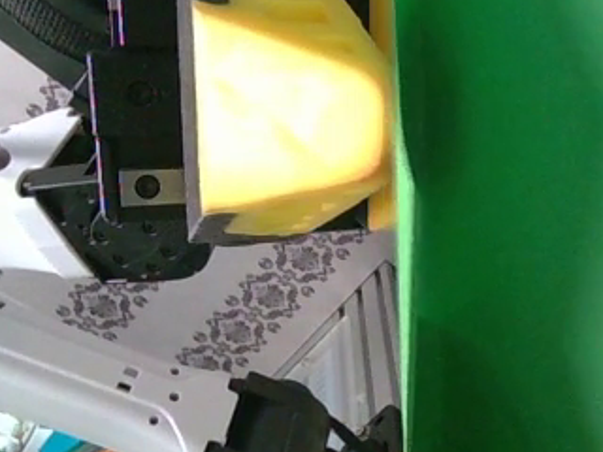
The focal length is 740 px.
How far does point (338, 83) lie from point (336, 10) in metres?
0.02

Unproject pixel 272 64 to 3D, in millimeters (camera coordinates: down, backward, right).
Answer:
(-23, -109, -4)

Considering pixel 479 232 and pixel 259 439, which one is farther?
pixel 259 439

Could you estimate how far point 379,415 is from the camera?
1.992 feet

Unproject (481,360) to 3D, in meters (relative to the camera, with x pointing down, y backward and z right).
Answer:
(0.018, -0.095, 0.024)

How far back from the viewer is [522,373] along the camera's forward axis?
0.09 metres

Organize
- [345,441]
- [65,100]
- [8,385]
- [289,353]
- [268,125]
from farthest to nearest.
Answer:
[289,353], [65,100], [345,441], [8,385], [268,125]

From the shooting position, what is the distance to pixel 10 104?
2.313 feet

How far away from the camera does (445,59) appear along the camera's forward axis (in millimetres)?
86

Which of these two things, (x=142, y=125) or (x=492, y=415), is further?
(x=142, y=125)

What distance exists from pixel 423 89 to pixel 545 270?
2.7 centimetres

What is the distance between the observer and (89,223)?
30.3cm

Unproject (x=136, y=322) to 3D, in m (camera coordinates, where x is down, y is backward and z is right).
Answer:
(0.104, -0.823, -0.173)

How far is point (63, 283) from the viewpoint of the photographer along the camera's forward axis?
0.80m

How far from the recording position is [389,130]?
0.10 meters

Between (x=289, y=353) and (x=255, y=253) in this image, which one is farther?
(x=289, y=353)

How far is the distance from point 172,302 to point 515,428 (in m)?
0.74

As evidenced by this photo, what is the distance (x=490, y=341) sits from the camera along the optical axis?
0.09 meters

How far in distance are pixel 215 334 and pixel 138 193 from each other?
65.7 cm

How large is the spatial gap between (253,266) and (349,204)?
67.8cm

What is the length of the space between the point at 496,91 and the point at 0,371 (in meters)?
0.41

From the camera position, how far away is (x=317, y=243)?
782mm

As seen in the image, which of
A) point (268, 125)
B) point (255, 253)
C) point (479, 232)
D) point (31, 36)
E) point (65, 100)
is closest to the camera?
point (479, 232)
